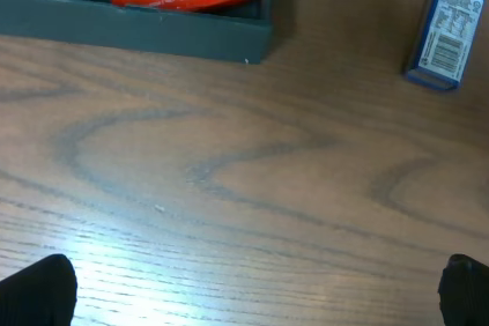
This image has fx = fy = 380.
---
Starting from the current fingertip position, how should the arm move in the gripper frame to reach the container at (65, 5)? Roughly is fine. Left 104 mm, up 58 mm, forward 141 mm.
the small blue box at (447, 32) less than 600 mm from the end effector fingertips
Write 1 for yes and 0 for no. 1
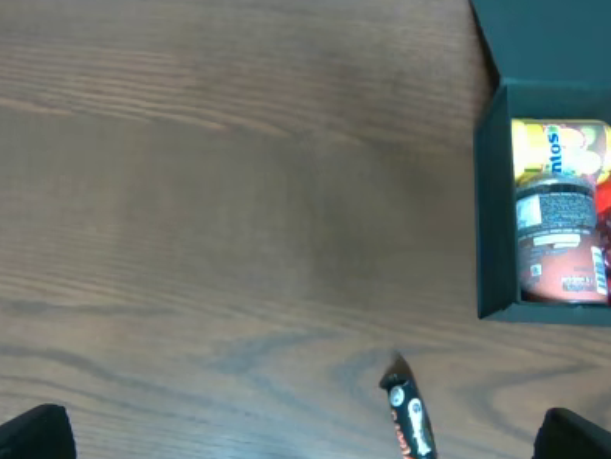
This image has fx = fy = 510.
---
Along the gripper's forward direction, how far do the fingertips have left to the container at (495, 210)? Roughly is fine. 321 mm.
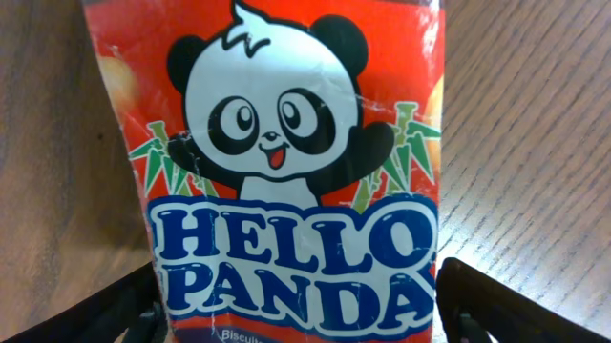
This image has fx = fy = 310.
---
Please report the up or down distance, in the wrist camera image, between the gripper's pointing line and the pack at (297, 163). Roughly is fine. Up 51 mm.
